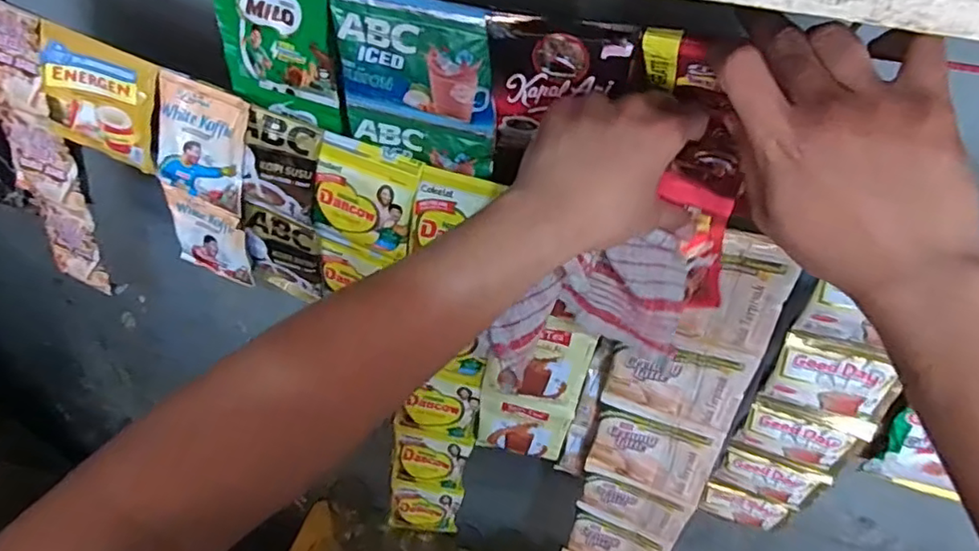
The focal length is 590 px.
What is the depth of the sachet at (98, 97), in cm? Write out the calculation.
Edges: (41, 21), (153, 173)
True size ≈ 15.9 cm
Size in pixels = sqrt((153 - 41)^2 + (173 - 21)^2) = 189 px
Depth = focal length * true size / size in pixels = 590 * 15.9 / 189 = 49.6 cm
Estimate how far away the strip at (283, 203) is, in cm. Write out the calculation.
Edges: (281, 115), (283, 292)
True size ≈ 15.6 cm
Size in pixels = sqrt((283 - 281)^2 + (292 - 115)^2) = 177 px
Depth = focal length * true size / size in pixels = 590 * 15.6 / 177 = 52.0 cm
